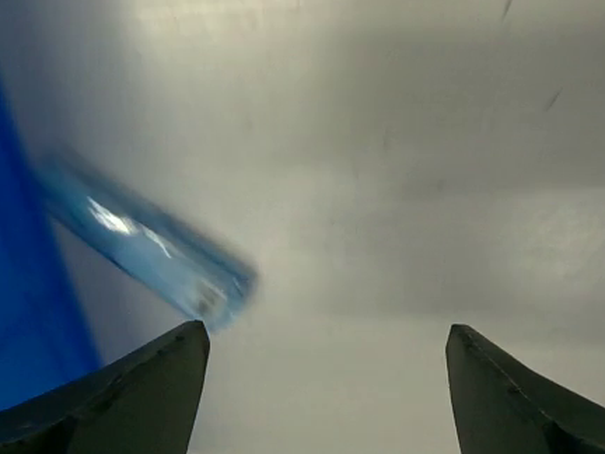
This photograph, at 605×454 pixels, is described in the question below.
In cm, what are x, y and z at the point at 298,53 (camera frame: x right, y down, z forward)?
(-0.1, -5.2, 16.9)

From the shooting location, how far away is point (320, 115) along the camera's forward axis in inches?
6.91

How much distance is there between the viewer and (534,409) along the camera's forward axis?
0.082 m

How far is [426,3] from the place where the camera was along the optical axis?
0.155 meters

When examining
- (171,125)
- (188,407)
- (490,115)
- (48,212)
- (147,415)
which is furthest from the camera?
(48,212)

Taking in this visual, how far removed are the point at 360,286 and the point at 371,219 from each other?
27 millimetres

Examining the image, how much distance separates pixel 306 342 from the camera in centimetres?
21.6

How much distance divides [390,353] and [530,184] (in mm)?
84

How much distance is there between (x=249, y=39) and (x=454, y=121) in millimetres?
66

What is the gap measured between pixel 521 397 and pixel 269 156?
0.120 meters

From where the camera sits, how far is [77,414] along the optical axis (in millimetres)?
85

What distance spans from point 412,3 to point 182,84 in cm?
7.5

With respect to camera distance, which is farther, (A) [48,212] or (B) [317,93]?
(A) [48,212]

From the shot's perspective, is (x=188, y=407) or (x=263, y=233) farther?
(x=263, y=233)

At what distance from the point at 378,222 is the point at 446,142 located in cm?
3.5

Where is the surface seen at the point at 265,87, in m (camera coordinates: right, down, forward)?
(-0.011, -0.043, 0.176)

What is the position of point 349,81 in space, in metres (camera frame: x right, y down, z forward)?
(0.014, -0.044, 0.169)

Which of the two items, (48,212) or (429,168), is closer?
(429,168)

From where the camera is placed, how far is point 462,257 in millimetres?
186

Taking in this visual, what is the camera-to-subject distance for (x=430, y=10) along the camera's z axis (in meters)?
0.156

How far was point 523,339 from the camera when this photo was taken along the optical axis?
0.194m

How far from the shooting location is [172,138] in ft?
0.624

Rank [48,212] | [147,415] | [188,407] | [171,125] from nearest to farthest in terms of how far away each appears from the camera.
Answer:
[147,415], [188,407], [171,125], [48,212]
